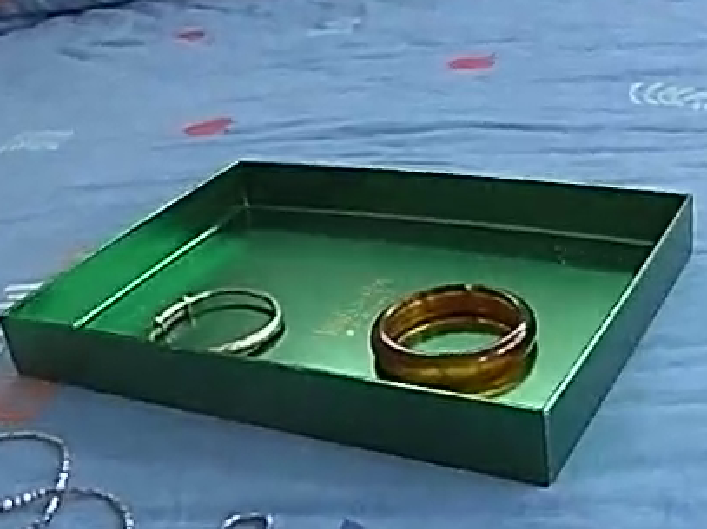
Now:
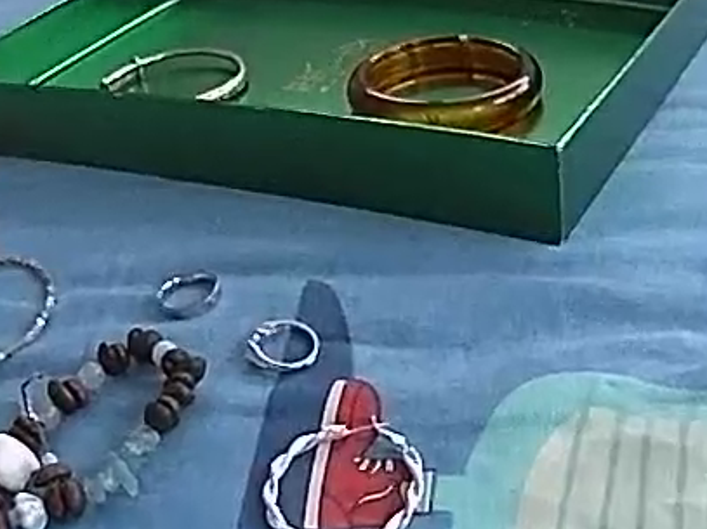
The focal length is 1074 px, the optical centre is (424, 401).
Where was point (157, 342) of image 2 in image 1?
out of view
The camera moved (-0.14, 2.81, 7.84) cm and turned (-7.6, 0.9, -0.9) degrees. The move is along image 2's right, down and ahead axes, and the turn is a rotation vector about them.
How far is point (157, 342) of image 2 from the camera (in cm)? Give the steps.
In image 1: out of view, so can't triangulate
Depth ≈ 30.3 cm
